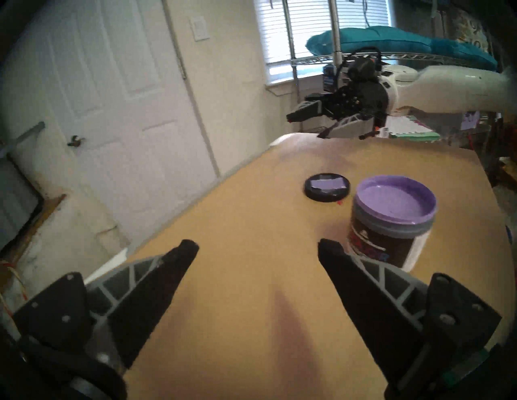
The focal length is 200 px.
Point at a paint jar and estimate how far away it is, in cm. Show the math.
Pixel: (394, 208)
Opposite edges: (352, 205), (429, 232)
Size in the image = sqrt((429 - 352)**2 + (232 - 205)**2) = 82 px
Physical size ~ 6.6 cm
Distance from the camera = focal length * physical size / size in the image = 200 * 6.6 / 82 = 16.1 cm
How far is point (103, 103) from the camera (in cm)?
92.2
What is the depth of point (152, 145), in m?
1.105
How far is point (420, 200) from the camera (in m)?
0.158
